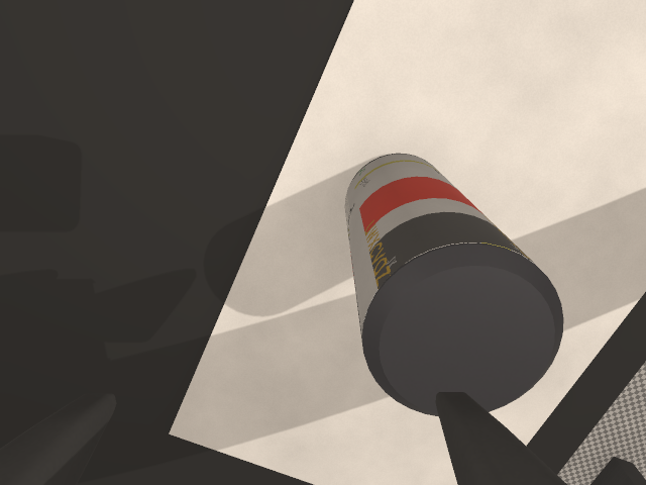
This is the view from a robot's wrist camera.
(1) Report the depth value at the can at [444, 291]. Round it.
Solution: 0.12 metres.
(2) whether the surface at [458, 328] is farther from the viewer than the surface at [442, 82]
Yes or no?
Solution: No.
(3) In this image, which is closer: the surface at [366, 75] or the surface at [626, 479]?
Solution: The surface at [366, 75].
